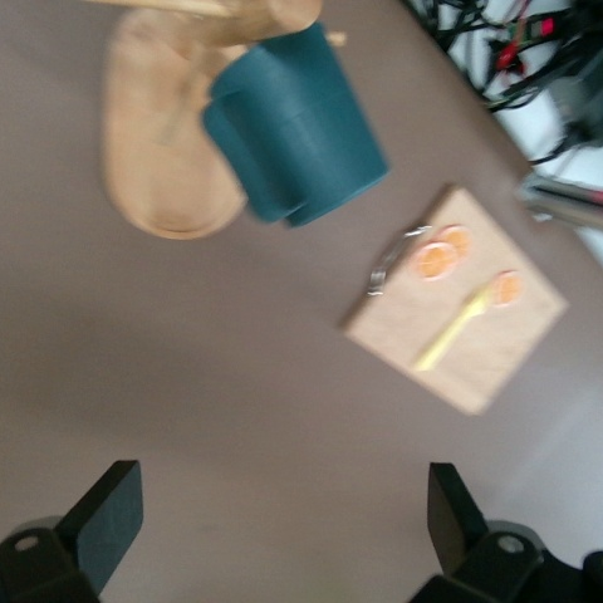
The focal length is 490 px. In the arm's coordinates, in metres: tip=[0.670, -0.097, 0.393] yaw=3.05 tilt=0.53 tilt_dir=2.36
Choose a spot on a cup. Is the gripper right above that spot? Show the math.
Cup: at (293, 132)
Going straight down, the gripper lands at: (144, 229)
Offset right in the image ≈ 0.068 m
Offset up in the image ≈ 0.103 m
Image right, in the arm's axes = (cos(yaw), sin(yaw)) = (cos(3.05), sin(3.05)) = (-0.996, 0.091)
Image up, in the arm's axes = (-sin(yaw), cos(yaw)) = (-0.091, -0.996)
Move = offset right × image right + offset up × image up = 0.068 × (-0.996, 0.091) + 0.103 × (-0.091, -0.996) = (-0.077, -0.096) m
Goal = tip + move = (0.670, -0.097) + (-0.077, -0.096) = (0.593, -0.193) m
Distance to move = √((-0.077)² + (-0.096)²) = 0.123 m
Lined up (within 0.02 m)? 0.123 ≥ 0.02, so no
